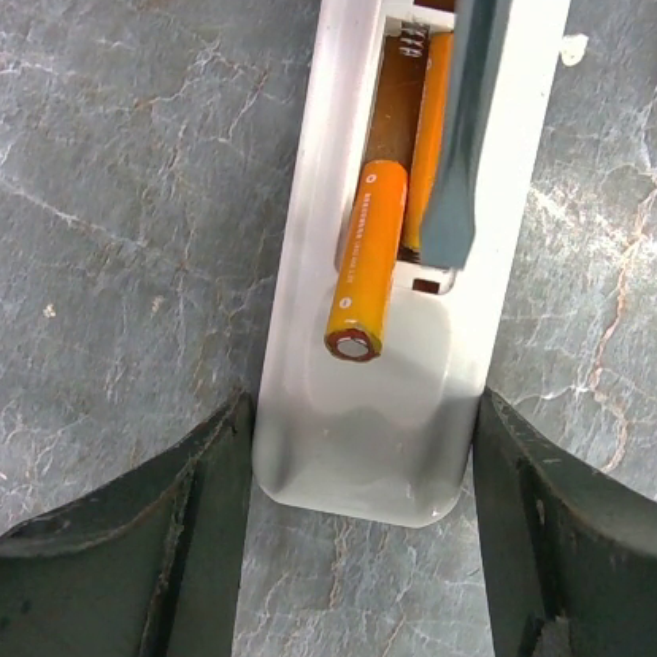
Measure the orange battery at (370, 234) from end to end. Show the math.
Physical span ≈ 4.0 cm
Opposite edges: (350, 359), (383, 161)
Span in the image = sqrt((383 - 350)^2 + (359 - 161)^2) = 201 px
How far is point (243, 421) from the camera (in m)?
0.131
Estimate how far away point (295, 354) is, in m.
0.132
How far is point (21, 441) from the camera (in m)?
0.154
